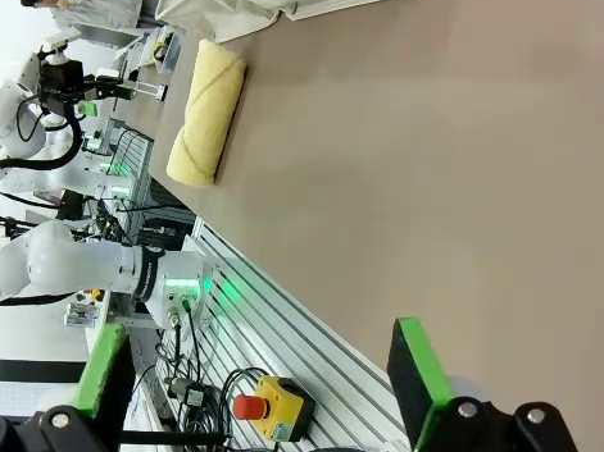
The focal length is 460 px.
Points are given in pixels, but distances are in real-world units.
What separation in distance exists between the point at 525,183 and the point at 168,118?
93.2 cm

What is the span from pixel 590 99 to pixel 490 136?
0.265 feet

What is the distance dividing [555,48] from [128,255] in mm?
920

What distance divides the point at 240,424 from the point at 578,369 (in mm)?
703

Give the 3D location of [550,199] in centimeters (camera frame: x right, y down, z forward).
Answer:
(15.5, -1.6, 26.1)

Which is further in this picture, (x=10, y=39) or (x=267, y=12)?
(x=10, y=39)

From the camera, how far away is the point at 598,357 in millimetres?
215

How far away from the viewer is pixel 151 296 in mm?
1020

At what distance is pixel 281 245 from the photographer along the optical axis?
519 mm

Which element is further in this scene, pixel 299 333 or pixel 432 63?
pixel 299 333

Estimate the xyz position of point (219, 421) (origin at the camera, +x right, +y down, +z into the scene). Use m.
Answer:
(-0.160, 0.395, 0.868)

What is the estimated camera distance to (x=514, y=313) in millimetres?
269

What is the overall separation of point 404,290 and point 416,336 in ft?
0.75

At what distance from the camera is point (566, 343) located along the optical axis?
235mm

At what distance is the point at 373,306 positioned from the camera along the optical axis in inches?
14.92

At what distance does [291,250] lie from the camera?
0.50 m

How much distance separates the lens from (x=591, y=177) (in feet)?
0.78

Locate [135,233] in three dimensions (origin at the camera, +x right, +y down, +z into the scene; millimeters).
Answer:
(-770, 38, 2058)

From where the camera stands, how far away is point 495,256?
0.29 m

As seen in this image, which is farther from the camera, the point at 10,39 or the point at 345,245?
the point at 10,39

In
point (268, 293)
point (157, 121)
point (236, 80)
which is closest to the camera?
point (236, 80)

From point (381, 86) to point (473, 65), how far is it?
10.9 centimetres

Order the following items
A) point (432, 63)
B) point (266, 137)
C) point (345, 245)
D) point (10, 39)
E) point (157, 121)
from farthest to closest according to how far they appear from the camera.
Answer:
point (10, 39) > point (157, 121) > point (266, 137) > point (345, 245) > point (432, 63)
